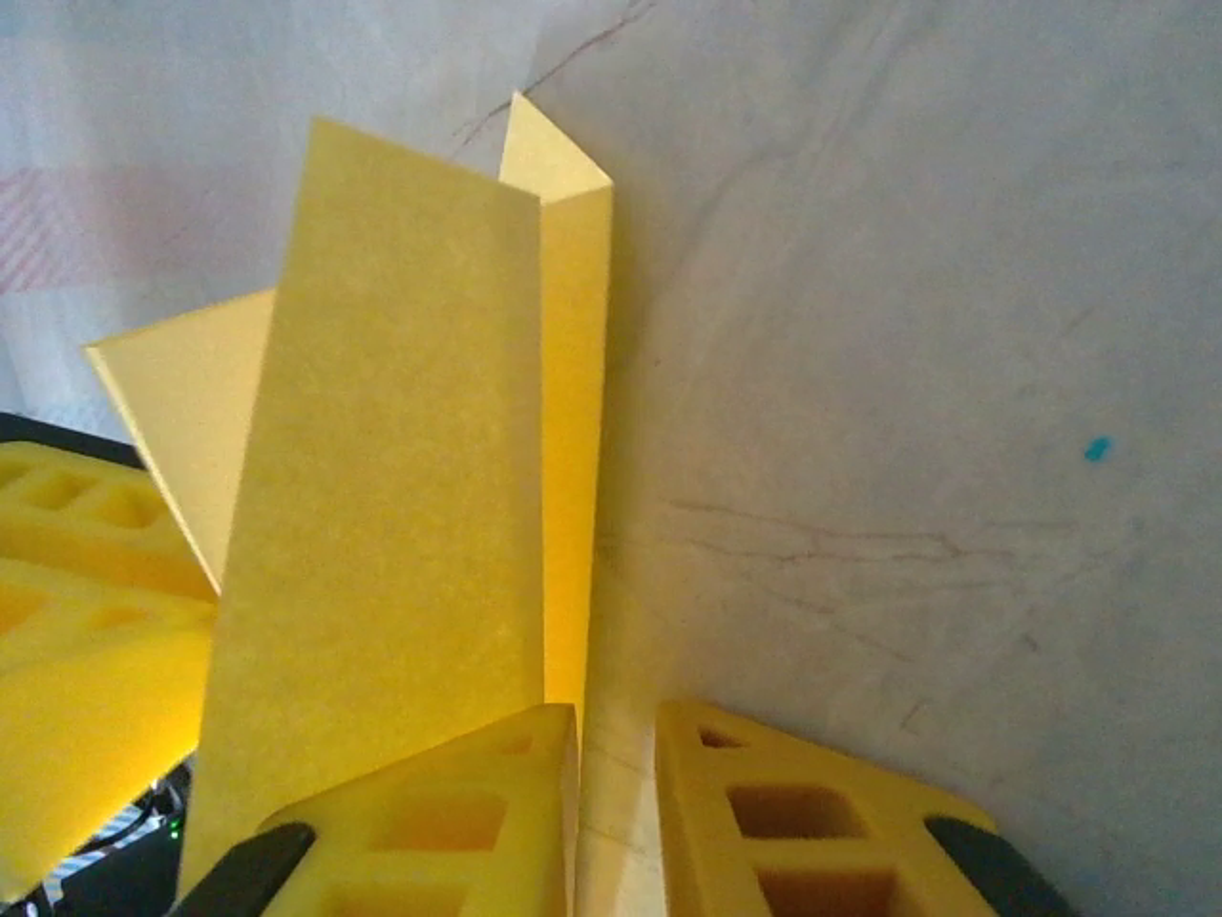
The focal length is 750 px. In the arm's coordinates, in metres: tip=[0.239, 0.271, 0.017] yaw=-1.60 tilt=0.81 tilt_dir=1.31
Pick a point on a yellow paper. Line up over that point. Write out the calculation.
Yellow paper: pixel (379, 629)
Where the gripper would land: (651, 720)
Gap right in the picture: about -0.003 m
Gap up in the picture: about 0.026 m
Picture right, in the arm's axes = (cos(yaw), sin(yaw)) = (cos(-1.60), sin(-1.60)) = (-0.029, -1.000)
Picture up, in the arm's axes = (-sin(yaw), cos(yaw)) = (1.000, -0.029)
Move = gap right * picture right + gap up * picture up = -0.003 * (-0.029, -1.000) + 0.026 * (1.000, -0.029) = (0.026, 0.002) m
New position = tip + move = (0.239, 0.271) + (0.026, 0.002) = (0.265, 0.273) m
Distance to move = sqrt(0.026^2 + 0.002^2) = 0.026 m
Lined up already (within 0.02 m)? 0.026 >= 0.02, so no
